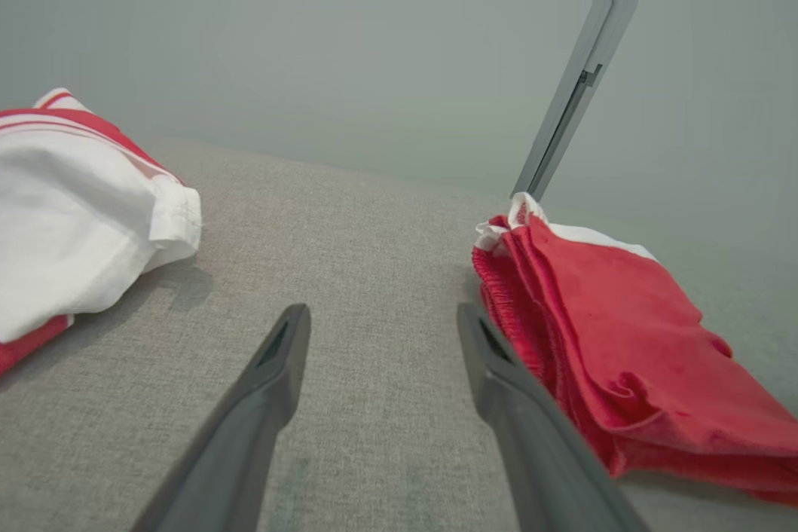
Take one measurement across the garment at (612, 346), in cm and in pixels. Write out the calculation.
True span ≈ 19.7 cm
Opposite edges: (485, 224), (773, 500)
Span in pixels = √((773 - 485)² + (500 - 224)²) = 399 px
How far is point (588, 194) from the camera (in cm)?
73.0
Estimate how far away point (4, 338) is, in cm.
13.6
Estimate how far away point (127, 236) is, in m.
0.18
